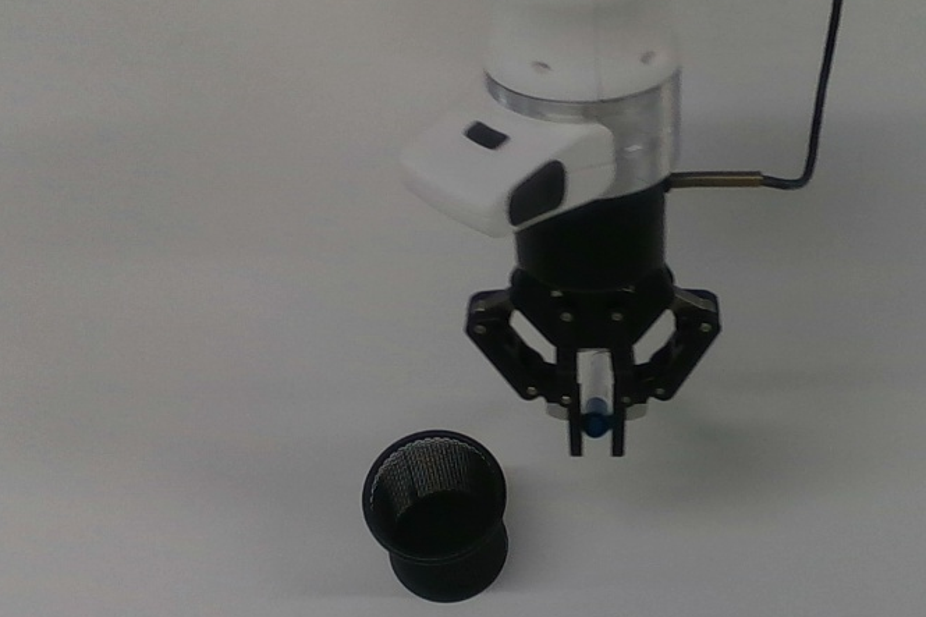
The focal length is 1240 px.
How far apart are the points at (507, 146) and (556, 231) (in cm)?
5.9
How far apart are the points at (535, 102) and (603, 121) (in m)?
0.030
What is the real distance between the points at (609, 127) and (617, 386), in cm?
16.8
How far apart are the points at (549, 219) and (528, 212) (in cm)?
4.4
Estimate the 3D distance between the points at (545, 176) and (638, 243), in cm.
7.5
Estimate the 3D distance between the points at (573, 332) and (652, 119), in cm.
12.9
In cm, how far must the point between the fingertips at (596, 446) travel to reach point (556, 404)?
4.7
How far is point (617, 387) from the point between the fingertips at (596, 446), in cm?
5.5
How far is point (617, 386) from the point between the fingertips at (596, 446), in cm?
5.5
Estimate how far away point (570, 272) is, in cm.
58.1
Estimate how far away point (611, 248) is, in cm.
57.3
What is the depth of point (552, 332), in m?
0.634
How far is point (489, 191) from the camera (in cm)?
50.8
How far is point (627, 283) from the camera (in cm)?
58.9
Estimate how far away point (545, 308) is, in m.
0.624
